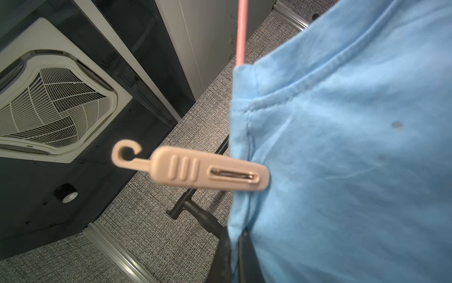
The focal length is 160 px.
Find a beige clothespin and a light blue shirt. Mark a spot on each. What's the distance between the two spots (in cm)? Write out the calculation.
Beige clothespin: pixel (176, 167), depth ≈ 7.6 cm
Light blue shirt: pixel (341, 105), depth ≈ 8.3 cm
Gap in the image plane ≈ 8.9 cm
Depth gap = 8.3 − 7.6 = 0.7 cm
Total distance = √(gap in the image plane² + depth gap²) = √(8.9² + 0.7²) = 8.9 cm
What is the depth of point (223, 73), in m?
0.721
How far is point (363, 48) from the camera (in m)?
0.084
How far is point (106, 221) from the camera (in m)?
0.575
